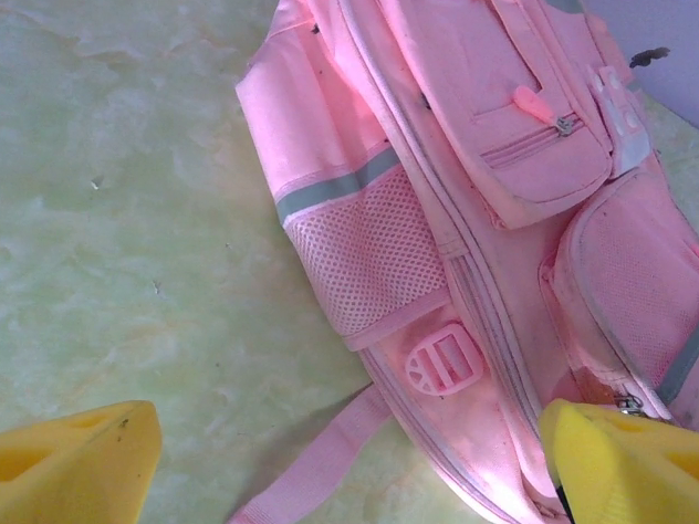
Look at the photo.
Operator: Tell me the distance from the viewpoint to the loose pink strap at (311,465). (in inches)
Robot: Approximately 9.9 inches.
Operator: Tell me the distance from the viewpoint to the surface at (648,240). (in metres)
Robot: Approximately 0.263 metres.
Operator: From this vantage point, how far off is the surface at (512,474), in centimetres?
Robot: Approximately 23.0 centimetres.
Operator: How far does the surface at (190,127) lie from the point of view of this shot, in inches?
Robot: Approximately 9.8 inches.
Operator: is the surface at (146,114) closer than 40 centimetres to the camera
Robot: Yes.
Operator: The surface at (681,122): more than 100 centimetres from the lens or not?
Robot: No.
